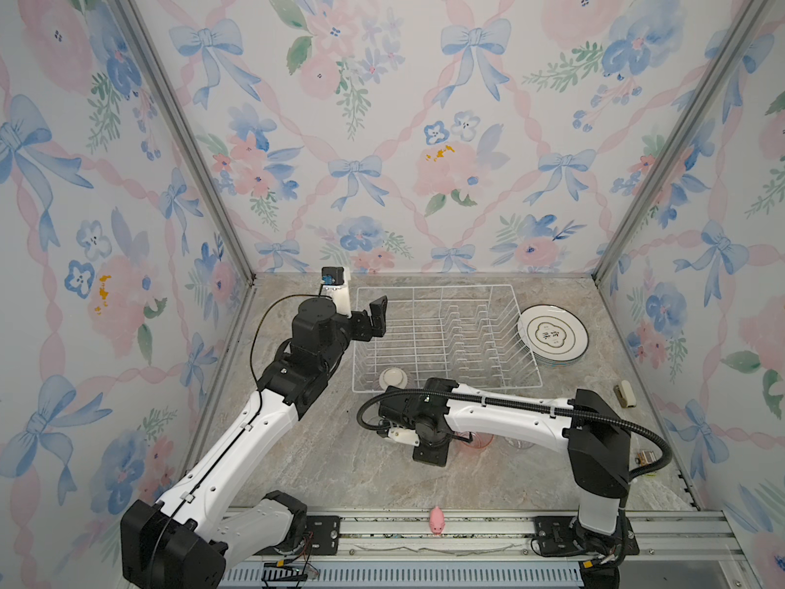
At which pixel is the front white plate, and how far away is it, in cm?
(552, 333), 104.8 cm
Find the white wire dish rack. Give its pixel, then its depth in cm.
(469, 337), 108.1 cm
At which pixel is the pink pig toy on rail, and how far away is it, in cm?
(437, 519), 76.7 cm
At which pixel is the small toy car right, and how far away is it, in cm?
(644, 459), 82.7 cm
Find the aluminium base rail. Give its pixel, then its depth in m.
(675, 537), 0.773 m
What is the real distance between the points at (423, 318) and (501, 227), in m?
0.369
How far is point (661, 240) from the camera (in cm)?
97.8
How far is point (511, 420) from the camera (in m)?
0.508
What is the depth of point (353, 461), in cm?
85.2
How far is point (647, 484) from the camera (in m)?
0.824
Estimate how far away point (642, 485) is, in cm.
82.4
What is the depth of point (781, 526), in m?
0.663
